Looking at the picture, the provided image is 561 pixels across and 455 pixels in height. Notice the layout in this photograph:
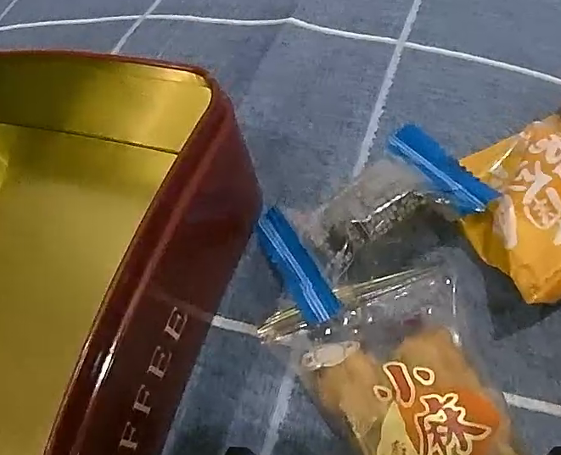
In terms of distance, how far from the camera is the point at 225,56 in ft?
0.69

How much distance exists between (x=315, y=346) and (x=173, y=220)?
5.2cm

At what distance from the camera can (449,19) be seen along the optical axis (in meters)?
0.20

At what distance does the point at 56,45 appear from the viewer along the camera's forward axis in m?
0.24

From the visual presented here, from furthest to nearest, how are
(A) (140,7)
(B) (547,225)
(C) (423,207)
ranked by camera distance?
(A) (140,7) > (C) (423,207) > (B) (547,225)

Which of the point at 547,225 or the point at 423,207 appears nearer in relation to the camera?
the point at 547,225

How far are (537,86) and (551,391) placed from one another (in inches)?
4.58

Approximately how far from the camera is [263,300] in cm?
15.2

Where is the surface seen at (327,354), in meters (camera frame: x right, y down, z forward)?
(0.012, 0.033, 0.132)

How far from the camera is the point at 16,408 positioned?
15.2cm

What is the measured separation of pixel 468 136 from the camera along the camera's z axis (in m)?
0.17

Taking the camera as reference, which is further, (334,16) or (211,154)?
(334,16)

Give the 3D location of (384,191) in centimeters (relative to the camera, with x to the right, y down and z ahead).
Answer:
(2.8, -1.0, 14.2)

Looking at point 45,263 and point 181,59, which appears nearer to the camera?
point 45,263

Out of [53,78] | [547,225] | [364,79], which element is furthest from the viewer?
[364,79]

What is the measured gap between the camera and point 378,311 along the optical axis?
14.2cm

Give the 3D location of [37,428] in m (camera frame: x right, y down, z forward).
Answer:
(-0.081, 0.059, 0.147)

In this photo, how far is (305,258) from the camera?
145 millimetres

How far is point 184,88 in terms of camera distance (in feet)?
0.46

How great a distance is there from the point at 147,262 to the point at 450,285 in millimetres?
84

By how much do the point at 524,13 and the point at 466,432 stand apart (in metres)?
0.18

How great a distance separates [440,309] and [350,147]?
0.211 feet

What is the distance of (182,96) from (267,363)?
3.12 inches
